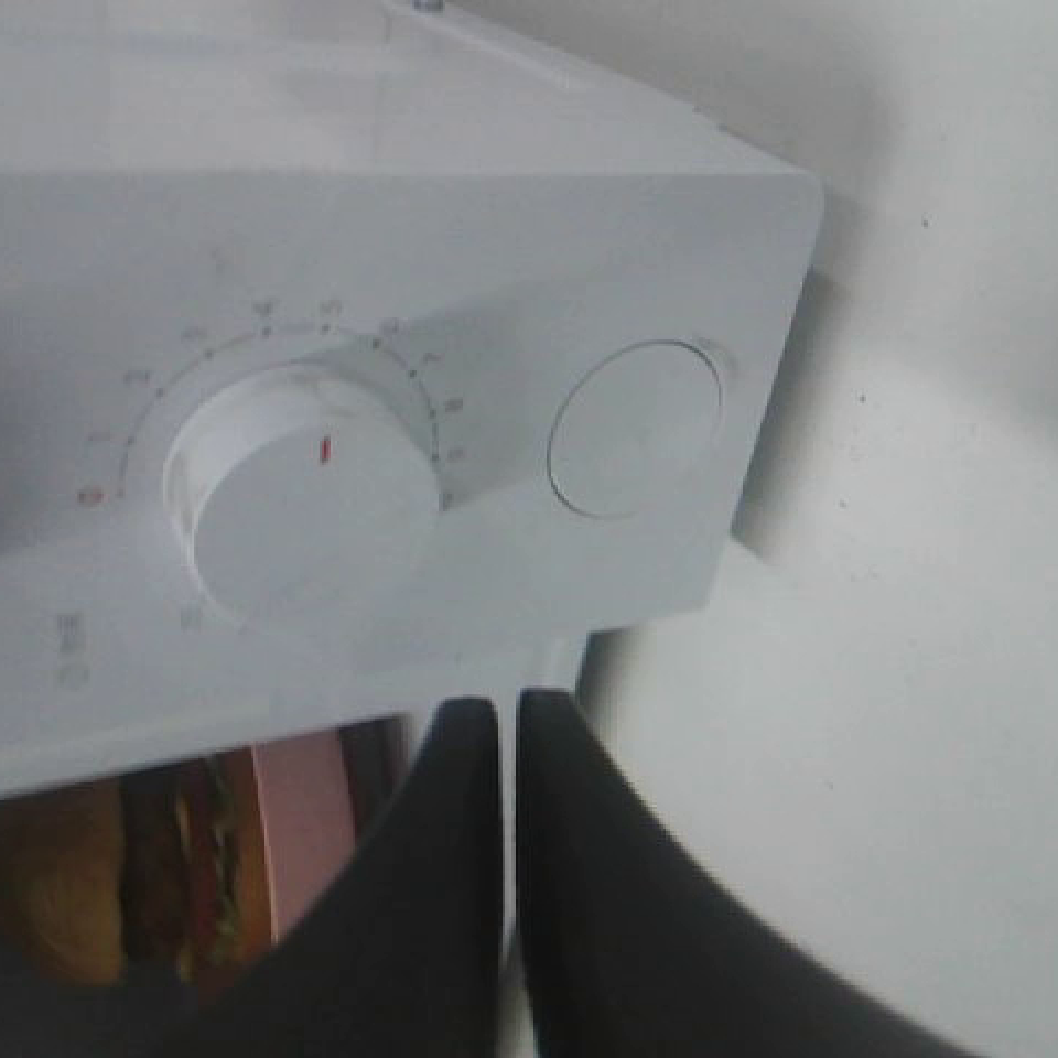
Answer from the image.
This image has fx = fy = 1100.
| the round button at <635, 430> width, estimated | 0.035 m |
